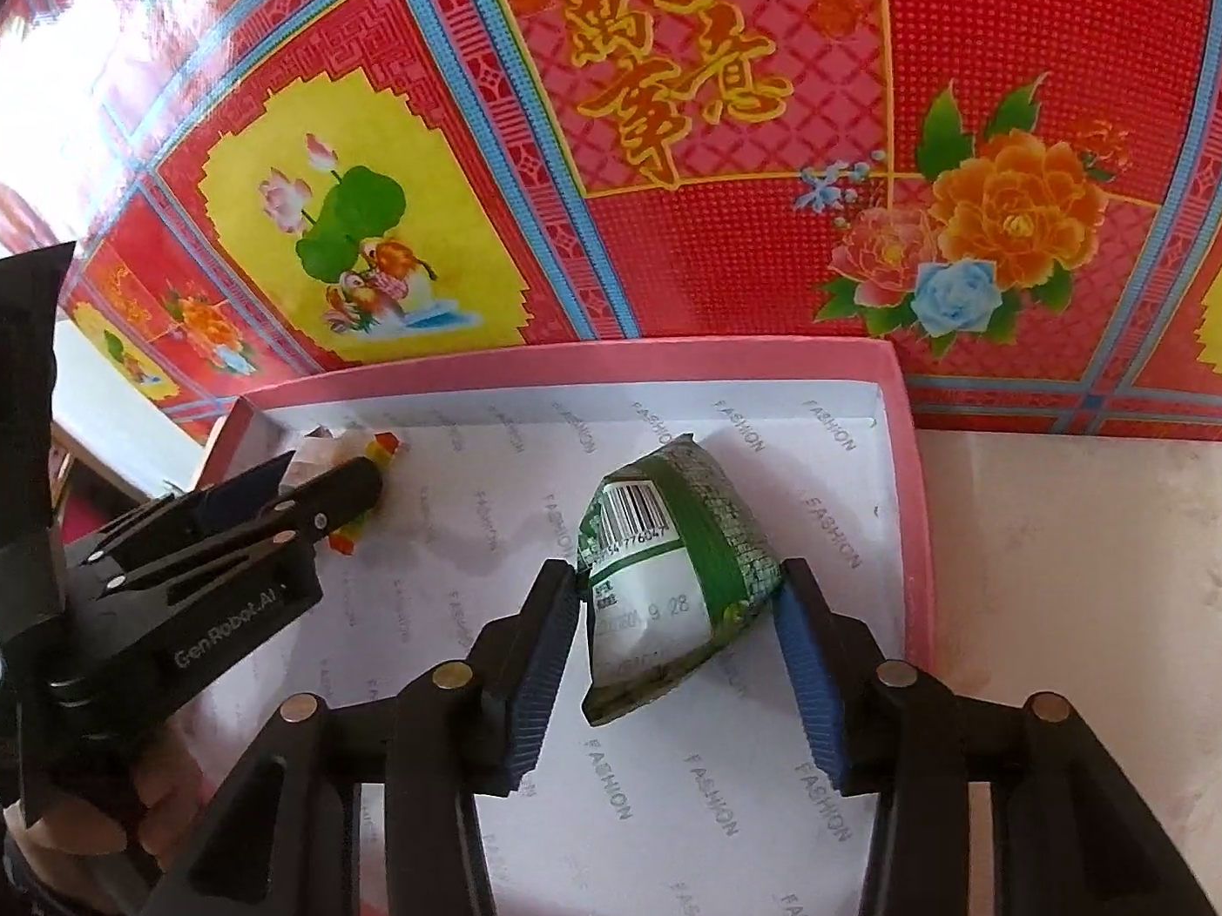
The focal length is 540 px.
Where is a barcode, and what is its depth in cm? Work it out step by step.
Pixel: (631, 508)
Endpoints: (599, 522), (662, 501)
Span in the image = sqrt((662 - 599)**2 + (522 - 501)**2) = 66 px
Actual span ~ 1.4 cm
Distance = focal length * actual span / span in the image = 540 * 1.4 / 66 = 11.5 cm
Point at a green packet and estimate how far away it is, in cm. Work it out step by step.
Pixel: (675, 559)
Endpoints: (596, 491), (698, 666)
Span in the image = sqrt((698 - 596)**2 + (666 - 491)**2) = 203 px
Actual span ~ 4.2 cm
Distance = focal length * actual span / span in the image = 540 * 4.2 / 203 = 11.2 cm
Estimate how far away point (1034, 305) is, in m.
0.106
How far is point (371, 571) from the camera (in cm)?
16.2
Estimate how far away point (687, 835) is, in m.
0.102
